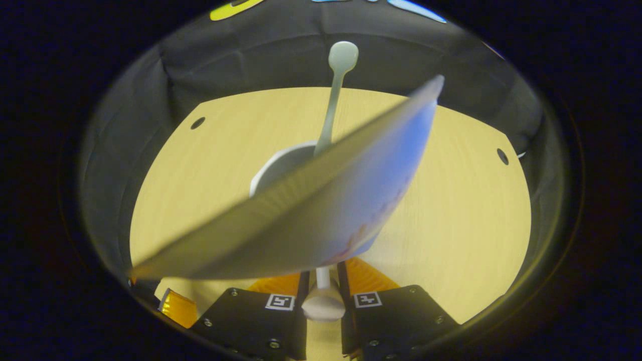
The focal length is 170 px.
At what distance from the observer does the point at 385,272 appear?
15.4cm

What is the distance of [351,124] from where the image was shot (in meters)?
0.26

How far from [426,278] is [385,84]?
1.659 feet

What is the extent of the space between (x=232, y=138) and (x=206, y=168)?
0.08 m

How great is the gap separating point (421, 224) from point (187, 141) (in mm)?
505

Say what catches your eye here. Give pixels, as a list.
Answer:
- toothpaste (321, 210)
- toothbrush (332, 100)

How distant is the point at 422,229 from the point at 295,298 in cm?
17.9

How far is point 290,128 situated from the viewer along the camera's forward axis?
260 millimetres

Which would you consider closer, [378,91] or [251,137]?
[251,137]

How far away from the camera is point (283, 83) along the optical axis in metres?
0.41

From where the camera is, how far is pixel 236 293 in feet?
0.22

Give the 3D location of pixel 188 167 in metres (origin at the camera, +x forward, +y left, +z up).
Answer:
(0.241, 0.270, 0.041)

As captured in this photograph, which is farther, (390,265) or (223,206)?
(223,206)

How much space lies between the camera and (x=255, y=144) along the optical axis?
0.819 feet

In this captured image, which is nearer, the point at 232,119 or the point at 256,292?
the point at 256,292

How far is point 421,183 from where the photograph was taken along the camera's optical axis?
20.0cm

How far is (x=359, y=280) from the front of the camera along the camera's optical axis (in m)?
0.09

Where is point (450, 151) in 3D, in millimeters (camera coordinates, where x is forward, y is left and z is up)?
(220, -239, 71)
